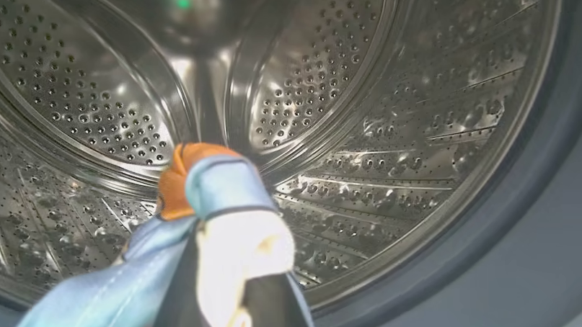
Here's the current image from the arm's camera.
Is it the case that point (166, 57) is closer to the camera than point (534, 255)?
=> no
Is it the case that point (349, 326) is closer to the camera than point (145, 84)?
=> yes
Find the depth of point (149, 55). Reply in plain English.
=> Point (149, 55) appears at a camera distance of 0.323m.
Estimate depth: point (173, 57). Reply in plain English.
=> In camera coordinates, point (173, 57) has a depth of 0.330m.
